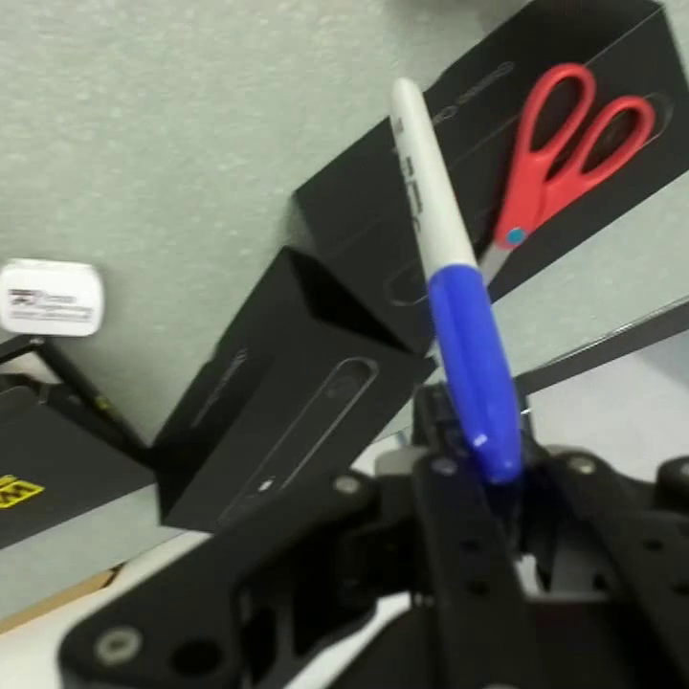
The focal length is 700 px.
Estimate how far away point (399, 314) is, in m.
0.416
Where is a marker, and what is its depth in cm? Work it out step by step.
Location: (480, 388)
Edge pixels: (427, 287), (480, 274)
Size in pixels = √((480 − 427)² + (287 − 274)²) = 55 px
Real size ≈ 1.2 cm
Distance = focal length × real size ÷ size in pixels = 700 × 1.2 ÷ 55 = 15.3 cm
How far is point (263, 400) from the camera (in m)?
0.439
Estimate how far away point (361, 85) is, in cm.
39.9
